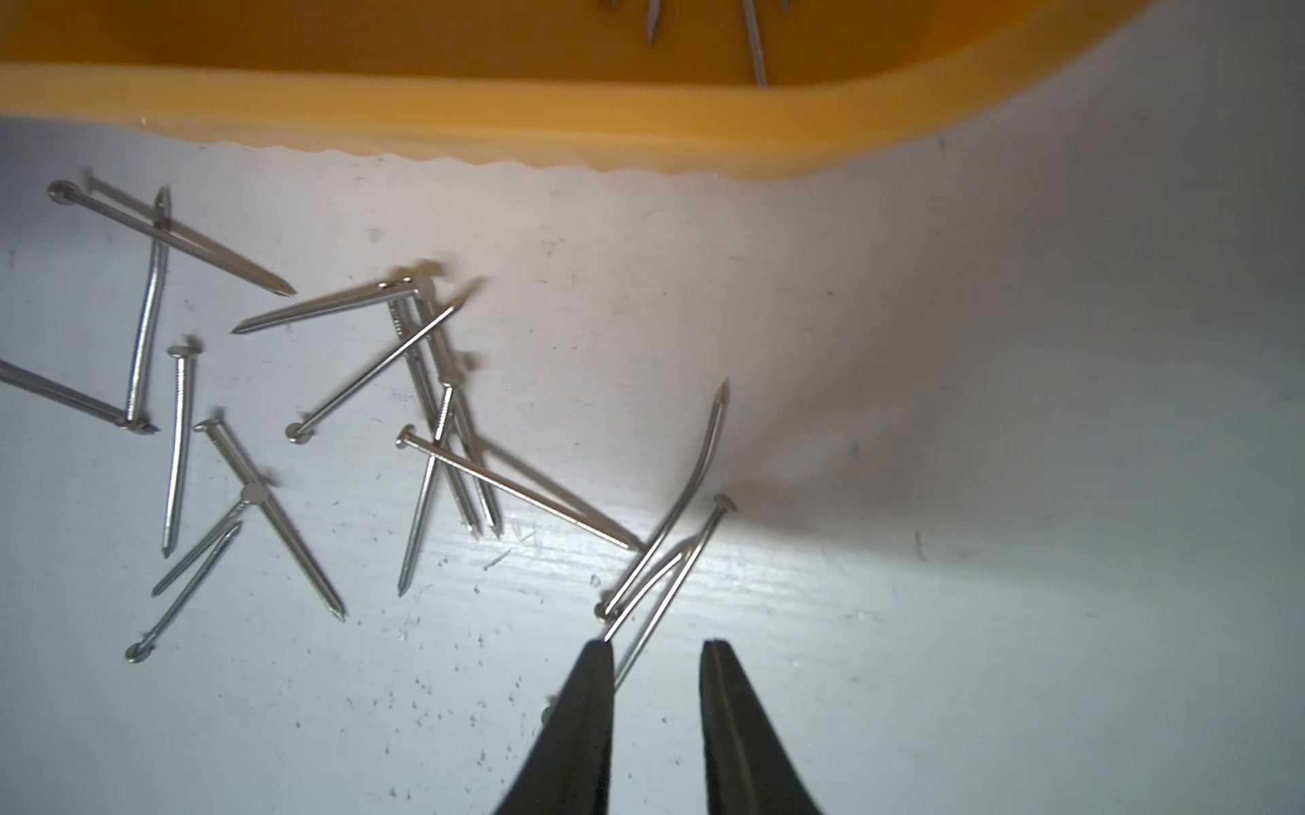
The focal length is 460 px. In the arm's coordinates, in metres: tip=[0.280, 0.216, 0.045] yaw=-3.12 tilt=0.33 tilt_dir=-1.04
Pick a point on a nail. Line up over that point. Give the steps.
Nail: at (115, 216)
Going straight down, the gripper lands at: (678, 568)
Gap right in the image ≈ -0.167 m
Gap up in the image ≈ 0.093 m
Image right, in the arm's axes = (cos(yaw), sin(yaw)) = (cos(-3.12), sin(-3.12)) = (-1.000, -0.022)
Image up, in the arm's axes = (-sin(yaw), cos(yaw)) = (0.022, -1.000)
Move = gap right · image right + gap up · image up = -0.167 · (-1.000, -0.022) + 0.093 · (0.022, -1.000) = (0.169, -0.089) m
Target = tip + move = (0.280, 0.216) + (0.169, -0.089) = (0.449, 0.127) m
Distance to move = √(0.169² + (-0.089)²) = 0.191 m
Lined up already (within 0.02 m)? 0.191 ≥ 0.02, so no
